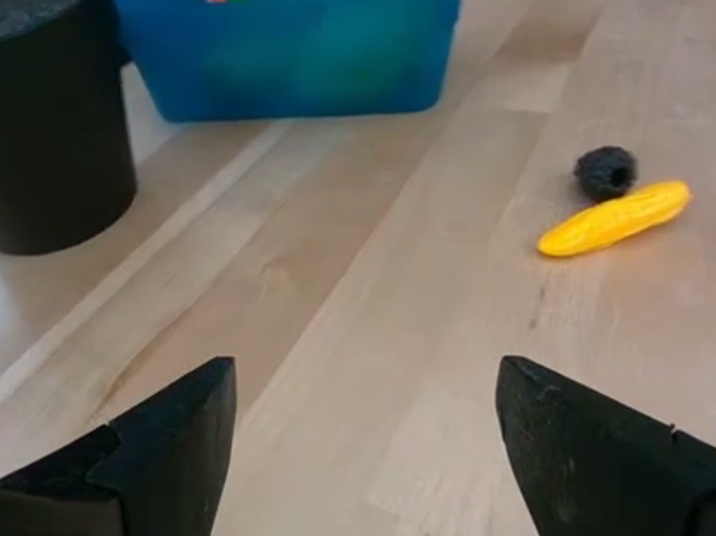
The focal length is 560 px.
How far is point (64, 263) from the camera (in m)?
0.25
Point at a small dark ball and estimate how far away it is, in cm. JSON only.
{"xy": [606, 164], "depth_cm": 22.9}
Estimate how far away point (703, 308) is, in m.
0.20
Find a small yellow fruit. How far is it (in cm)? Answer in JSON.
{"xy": [615, 220], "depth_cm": 21.5}
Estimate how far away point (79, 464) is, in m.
0.06
